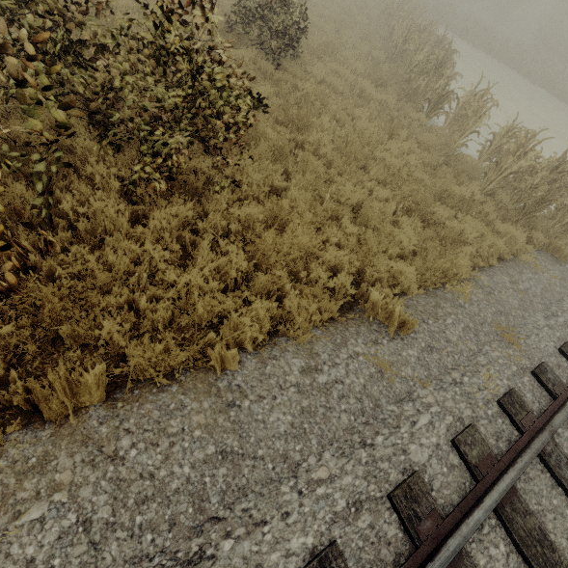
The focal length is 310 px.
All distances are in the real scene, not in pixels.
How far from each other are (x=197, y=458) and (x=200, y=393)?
538 mm

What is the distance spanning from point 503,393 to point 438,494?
5.92ft

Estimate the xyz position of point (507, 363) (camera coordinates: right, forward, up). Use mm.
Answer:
(3146, 4423, -1105)

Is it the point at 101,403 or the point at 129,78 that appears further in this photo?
the point at 129,78

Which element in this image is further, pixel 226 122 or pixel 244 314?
pixel 226 122

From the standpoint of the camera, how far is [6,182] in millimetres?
3551

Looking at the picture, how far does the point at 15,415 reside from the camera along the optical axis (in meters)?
2.67

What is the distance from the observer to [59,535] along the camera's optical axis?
206 cm

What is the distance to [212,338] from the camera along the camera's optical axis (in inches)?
135

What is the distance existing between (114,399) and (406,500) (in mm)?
2766

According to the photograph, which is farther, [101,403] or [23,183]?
[23,183]

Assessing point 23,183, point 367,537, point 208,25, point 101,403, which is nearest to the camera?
point 367,537

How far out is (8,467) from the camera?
2198mm

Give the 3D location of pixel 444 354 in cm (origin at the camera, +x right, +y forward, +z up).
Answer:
(217, 425, -95)

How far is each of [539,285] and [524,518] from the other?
15.7ft

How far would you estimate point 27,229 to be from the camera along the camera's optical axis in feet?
11.7

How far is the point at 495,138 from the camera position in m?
10.6

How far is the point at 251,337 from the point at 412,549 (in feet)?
7.67

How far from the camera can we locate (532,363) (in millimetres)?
4588

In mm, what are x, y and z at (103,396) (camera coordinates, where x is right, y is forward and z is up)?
(-1646, 2818, -1024)

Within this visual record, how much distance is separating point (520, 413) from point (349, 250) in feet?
10.1

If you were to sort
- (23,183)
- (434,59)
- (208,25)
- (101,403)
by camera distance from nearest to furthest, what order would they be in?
(101,403) < (208,25) < (23,183) < (434,59)

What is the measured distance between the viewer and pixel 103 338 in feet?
10.9
